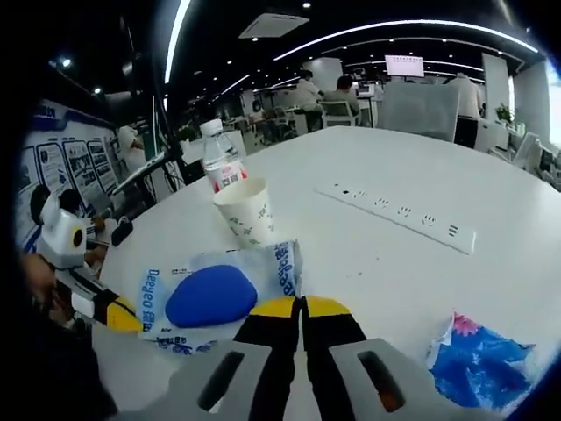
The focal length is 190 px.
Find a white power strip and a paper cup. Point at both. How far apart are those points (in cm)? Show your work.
White power strip: at (443, 230), depth ≈ 21.1 cm
Paper cup: at (242, 202), depth ≈ 21.0 cm
Offset in the image plane ≈ 28.1 cm
Depth offset = 21.1 - 21.0 = 0.1 cm
Straight-line distance = √(offset in the image plane² + depth offset²) = √(28.1² + 0.1²) = 28.1 cm
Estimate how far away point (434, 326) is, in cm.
11.7
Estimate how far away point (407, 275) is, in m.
0.175
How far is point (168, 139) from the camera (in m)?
0.686
